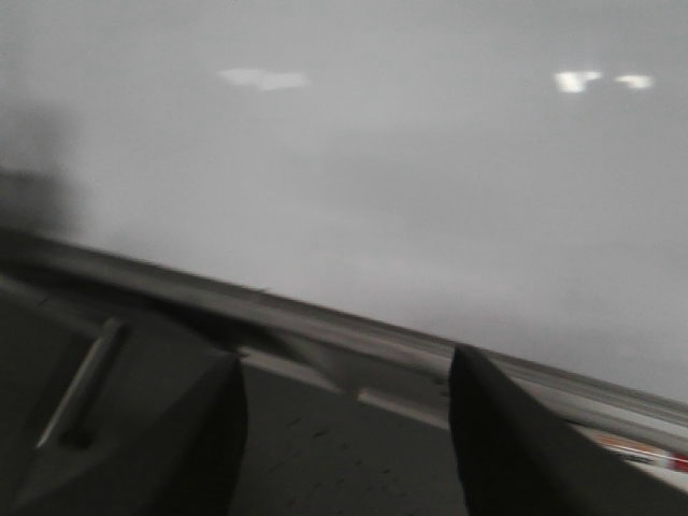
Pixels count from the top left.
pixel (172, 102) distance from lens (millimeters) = 246
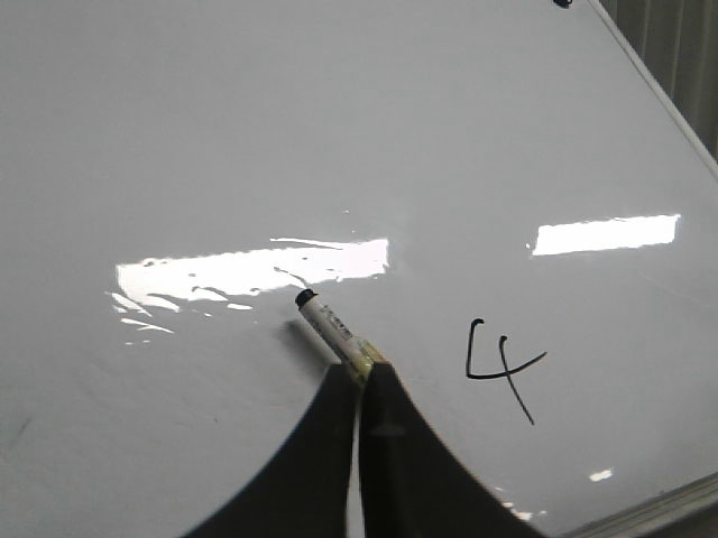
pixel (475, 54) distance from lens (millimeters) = 572
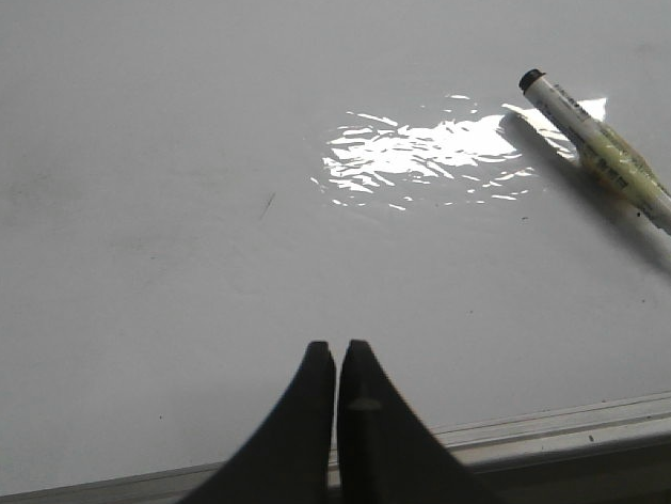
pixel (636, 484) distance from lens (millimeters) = 253
